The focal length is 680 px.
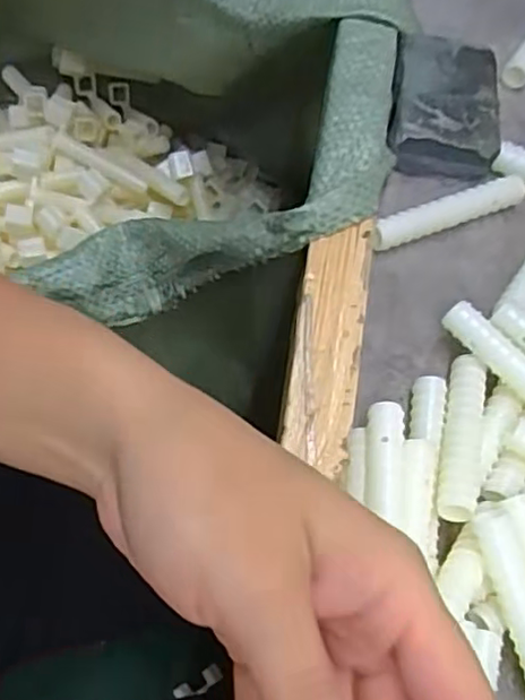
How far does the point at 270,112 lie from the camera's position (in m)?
0.739

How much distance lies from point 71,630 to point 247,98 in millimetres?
550

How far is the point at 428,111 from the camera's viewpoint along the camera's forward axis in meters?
0.367

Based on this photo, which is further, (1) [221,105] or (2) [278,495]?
(1) [221,105]

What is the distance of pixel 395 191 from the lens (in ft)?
1.233

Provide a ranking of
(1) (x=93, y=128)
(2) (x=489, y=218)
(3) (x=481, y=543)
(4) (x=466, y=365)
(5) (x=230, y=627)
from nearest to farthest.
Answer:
(5) (x=230, y=627)
(3) (x=481, y=543)
(4) (x=466, y=365)
(2) (x=489, y=218)
(1) (x=93, y=128)

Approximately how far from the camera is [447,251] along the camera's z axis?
14.21 inches

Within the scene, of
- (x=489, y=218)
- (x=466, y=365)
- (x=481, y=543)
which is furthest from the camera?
(x=489, y=218)

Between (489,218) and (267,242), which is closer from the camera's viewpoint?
(267,242)

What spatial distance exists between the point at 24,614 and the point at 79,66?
0.474 m

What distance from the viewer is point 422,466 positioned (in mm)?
278

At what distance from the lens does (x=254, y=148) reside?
2.518 feet

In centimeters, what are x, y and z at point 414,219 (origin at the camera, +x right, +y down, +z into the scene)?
(7.1, -6.0, 35.3)

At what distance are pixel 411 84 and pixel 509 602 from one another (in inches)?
10.02

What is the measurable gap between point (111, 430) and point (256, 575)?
0.060 metres

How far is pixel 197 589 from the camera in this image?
0.150 meters

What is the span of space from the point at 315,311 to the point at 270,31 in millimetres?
189

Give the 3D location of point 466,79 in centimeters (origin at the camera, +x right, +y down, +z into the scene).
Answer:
(9.9, -13.1, 37.8)

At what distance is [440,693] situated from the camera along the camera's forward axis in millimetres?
159

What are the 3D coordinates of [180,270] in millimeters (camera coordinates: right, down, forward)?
(-48, -43, 389)

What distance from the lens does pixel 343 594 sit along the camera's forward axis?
0.164 metres

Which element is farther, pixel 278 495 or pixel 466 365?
pixel 466 365

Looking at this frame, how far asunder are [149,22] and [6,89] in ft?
0.679
